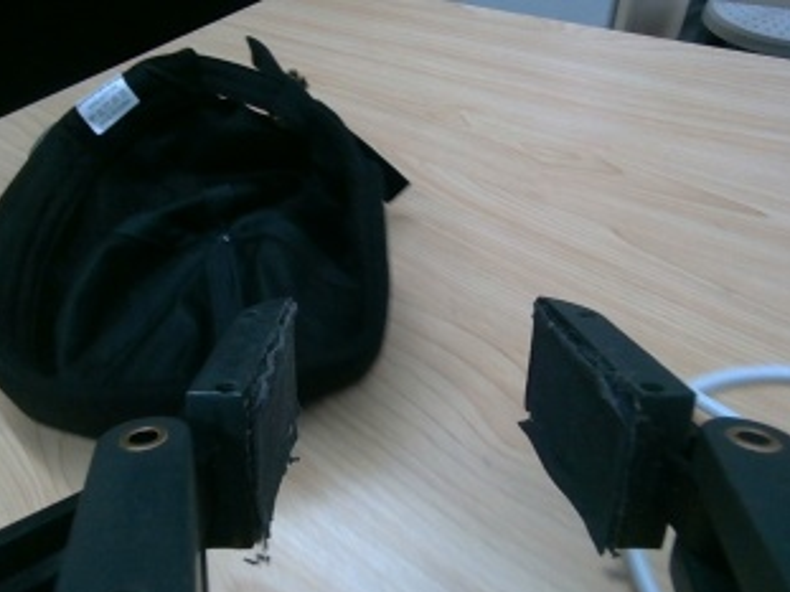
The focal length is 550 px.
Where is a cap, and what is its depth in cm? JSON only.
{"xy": [174, 222], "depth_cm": 26.6}
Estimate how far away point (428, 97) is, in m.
0.384
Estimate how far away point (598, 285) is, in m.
0.246
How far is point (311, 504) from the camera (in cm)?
18.8
